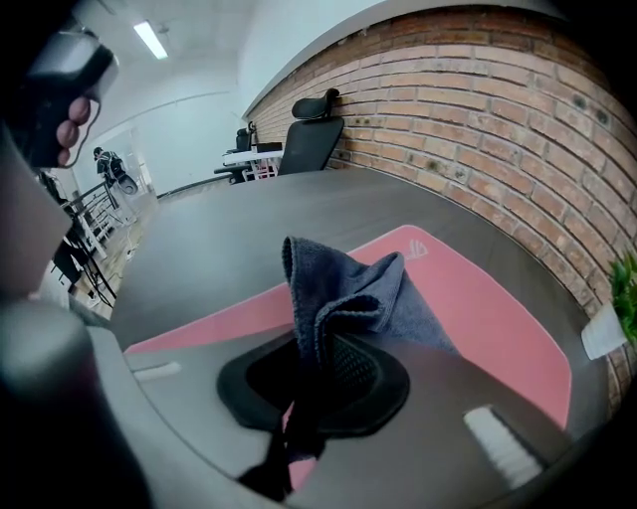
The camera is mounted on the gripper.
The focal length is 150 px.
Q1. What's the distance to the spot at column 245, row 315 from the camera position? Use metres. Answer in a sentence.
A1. Measured from the camera, the spot at column 245, row 315 is 0.122 m away.

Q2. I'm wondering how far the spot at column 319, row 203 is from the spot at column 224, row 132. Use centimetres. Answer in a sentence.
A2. Between the spot at column 224, row 132 and the spot at column 319, row 203, the distance is 408.9 cm.

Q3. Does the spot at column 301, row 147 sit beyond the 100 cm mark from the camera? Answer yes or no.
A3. no

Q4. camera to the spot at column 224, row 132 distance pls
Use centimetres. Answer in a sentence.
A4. The camera sees the spot at column 224, row 132 at a depth of 263.2 cm.

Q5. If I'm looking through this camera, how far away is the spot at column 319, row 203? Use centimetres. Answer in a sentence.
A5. Seen from the camera, the spot at column 319, row 203 lies at a depth of 30.6 cm.

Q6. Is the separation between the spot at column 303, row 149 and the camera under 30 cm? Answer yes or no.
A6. no

